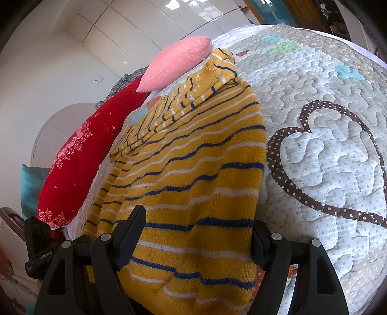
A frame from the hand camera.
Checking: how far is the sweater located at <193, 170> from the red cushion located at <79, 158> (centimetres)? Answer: 65.6 centimetres or so.
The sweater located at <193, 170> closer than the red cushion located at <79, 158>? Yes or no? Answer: Yes
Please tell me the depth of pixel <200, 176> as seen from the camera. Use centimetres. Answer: Estimated at 13.4 centimetres.
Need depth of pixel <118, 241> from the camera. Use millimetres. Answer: The camera is 71 millimetres from pixel <118, 241>.
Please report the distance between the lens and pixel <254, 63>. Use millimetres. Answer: Somewhere near 231 millimetres.
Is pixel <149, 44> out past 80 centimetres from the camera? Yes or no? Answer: Yes
